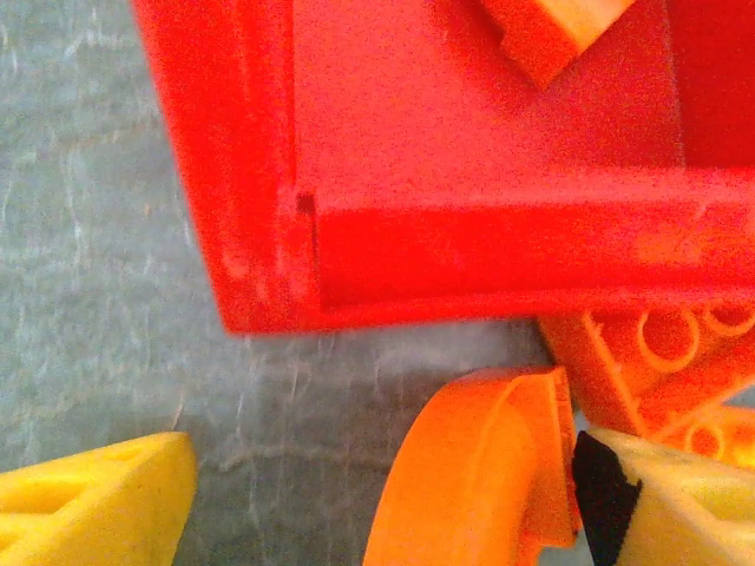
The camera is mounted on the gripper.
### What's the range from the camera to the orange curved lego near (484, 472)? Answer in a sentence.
In this image, the depth of the orange curved lego near (484, 472) is roughly 72 mm.

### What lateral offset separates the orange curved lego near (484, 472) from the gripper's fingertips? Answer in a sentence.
The TCP must translate sideways to align with the orange curved lego near (484, 472), by 17 mm right.

